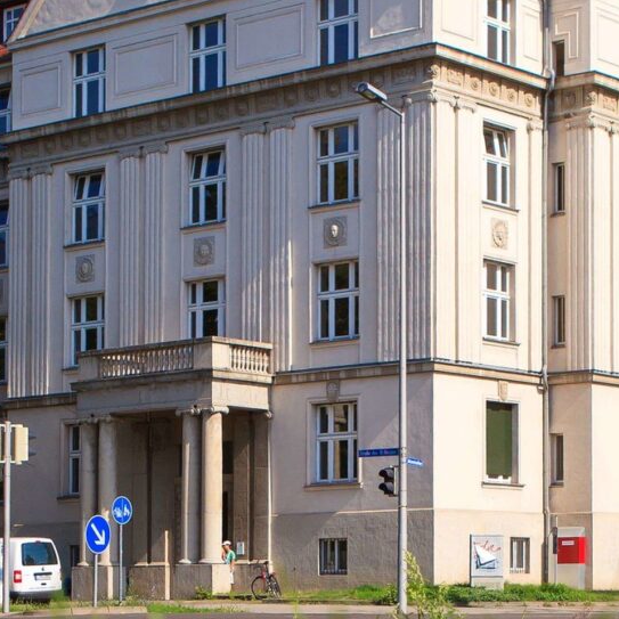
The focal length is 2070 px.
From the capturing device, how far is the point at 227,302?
168ft

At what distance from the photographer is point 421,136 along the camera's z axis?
4749 cm

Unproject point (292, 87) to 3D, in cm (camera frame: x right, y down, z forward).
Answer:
(-41, -537, 4980)

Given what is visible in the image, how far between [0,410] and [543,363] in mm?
15926

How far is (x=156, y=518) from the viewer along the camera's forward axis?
170ft

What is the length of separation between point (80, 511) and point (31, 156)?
983 centimetres

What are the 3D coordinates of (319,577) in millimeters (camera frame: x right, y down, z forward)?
(236, 6181, 48051)

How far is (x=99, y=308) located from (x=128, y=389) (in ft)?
14.9

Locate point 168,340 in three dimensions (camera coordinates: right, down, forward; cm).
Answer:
(-351, 76, 5142)

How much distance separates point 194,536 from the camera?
159ft

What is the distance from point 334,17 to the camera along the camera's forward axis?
49.6 m

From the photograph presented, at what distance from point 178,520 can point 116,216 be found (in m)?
8.17

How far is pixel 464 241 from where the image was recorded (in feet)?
157

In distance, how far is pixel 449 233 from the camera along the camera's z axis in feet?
156

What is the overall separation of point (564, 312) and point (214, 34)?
36.9 feet

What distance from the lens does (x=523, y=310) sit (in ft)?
163

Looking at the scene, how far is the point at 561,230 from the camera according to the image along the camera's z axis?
50.2 meters

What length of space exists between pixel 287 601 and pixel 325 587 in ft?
13.9
